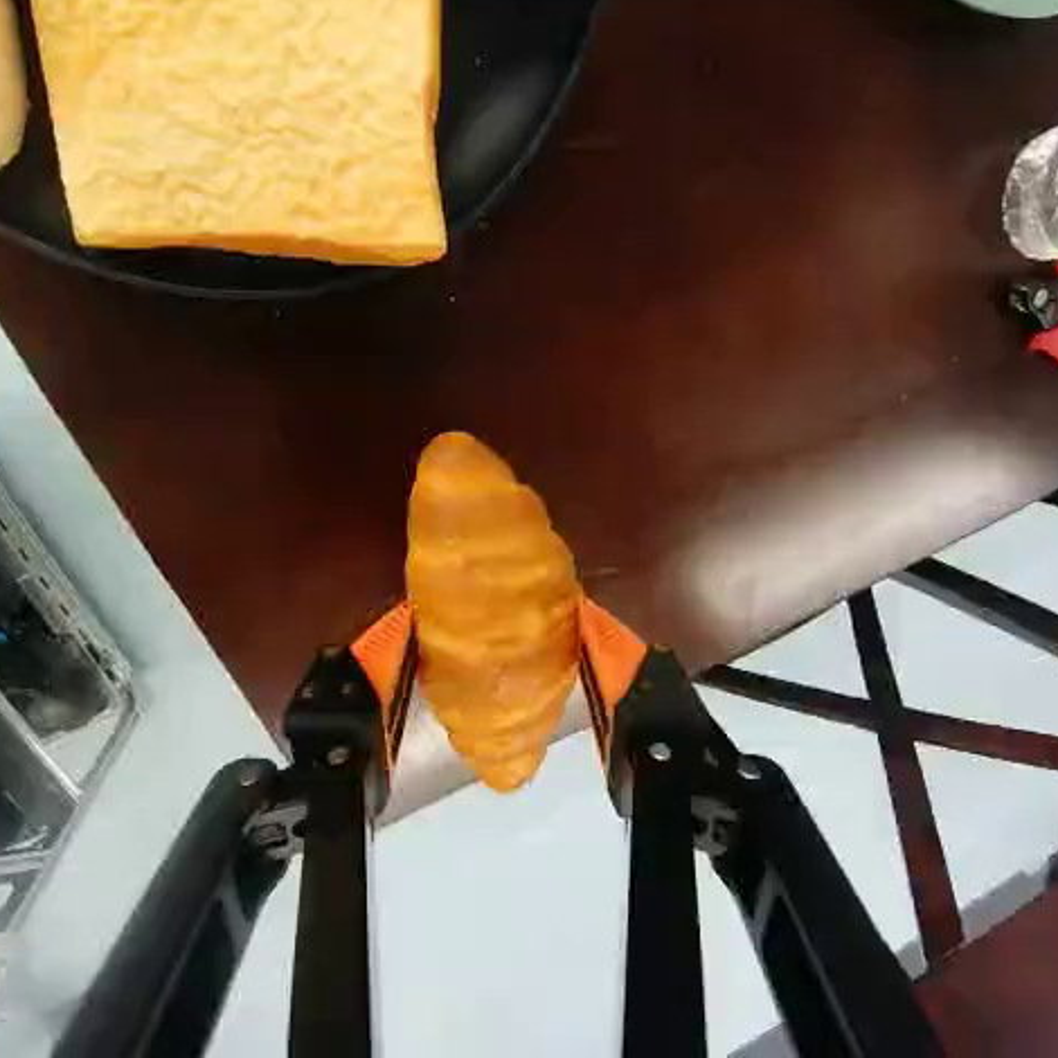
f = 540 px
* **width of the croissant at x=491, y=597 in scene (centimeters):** 5.4
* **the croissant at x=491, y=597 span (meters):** 0.126
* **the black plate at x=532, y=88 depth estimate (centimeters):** 18.4
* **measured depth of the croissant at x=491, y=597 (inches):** 6.7
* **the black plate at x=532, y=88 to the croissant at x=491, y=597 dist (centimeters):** 17.4
